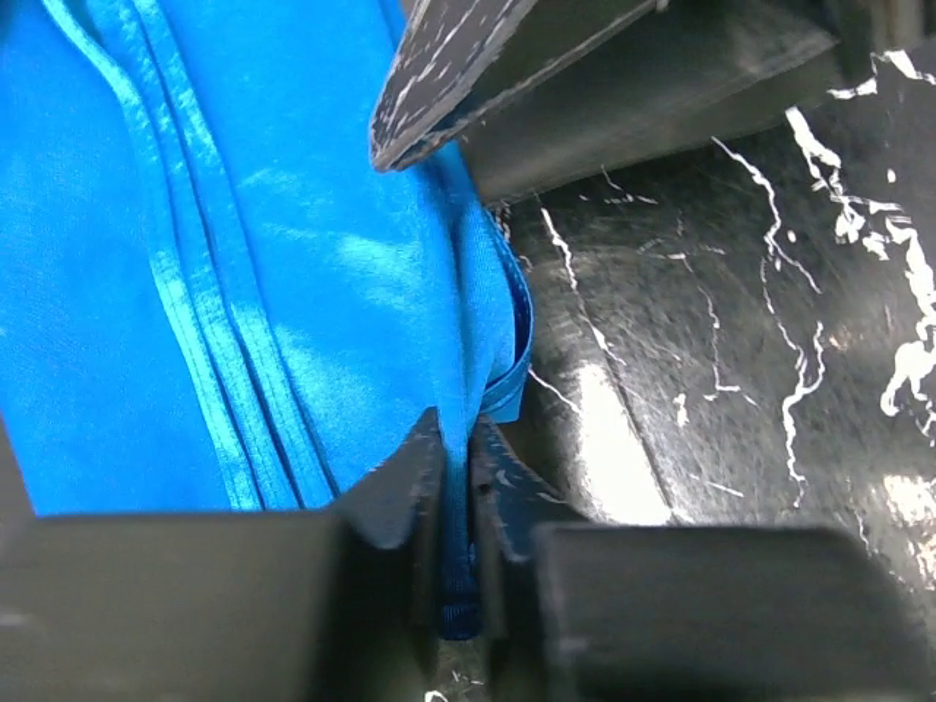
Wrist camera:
In this wrist-cam shot, is the blue napkin seen at column 239, row 307 on the left or the right side of the fingers?
=> left
how far away is the blue napkin seen at column 239, row 307 from the camera in this shot
Give it in cm. Number only.
=> 16.2
